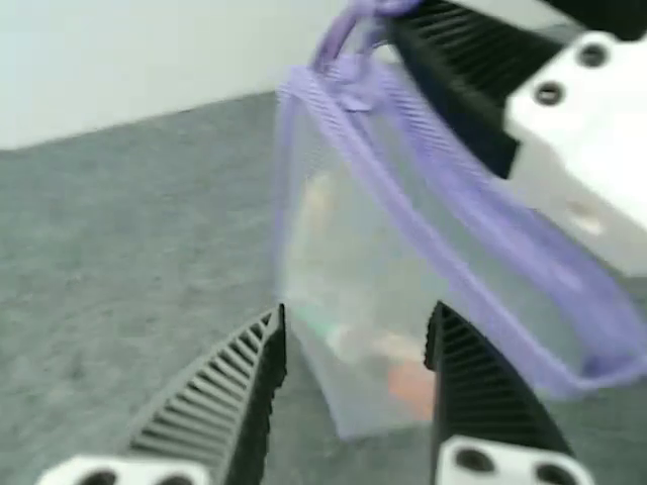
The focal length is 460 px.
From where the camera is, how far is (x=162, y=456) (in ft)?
0.257

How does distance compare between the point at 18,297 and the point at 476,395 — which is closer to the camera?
the point at 476,395

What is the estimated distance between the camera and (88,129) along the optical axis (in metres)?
0.458

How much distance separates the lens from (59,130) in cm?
44.8

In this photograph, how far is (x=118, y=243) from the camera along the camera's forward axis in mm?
384

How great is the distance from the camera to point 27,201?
403mm

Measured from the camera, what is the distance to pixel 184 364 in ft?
1.077

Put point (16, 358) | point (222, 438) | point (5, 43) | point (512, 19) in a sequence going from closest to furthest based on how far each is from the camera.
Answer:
point (222, 438), point (16, 358), point (5, 43), point (512, 19)

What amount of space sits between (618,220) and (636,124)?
0.66 inches

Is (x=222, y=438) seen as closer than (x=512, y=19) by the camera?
Yes

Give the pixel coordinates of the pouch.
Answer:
(404, 274)

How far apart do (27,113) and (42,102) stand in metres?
0.019

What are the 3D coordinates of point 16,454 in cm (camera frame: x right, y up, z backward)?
(-19.4, -13.5, -28.9)

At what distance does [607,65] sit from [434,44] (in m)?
0.037

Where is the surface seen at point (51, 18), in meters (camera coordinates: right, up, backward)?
(-0.224, 0.186, -0.377)

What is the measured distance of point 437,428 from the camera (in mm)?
83

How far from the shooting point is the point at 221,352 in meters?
0.108

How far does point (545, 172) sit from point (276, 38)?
441 mm
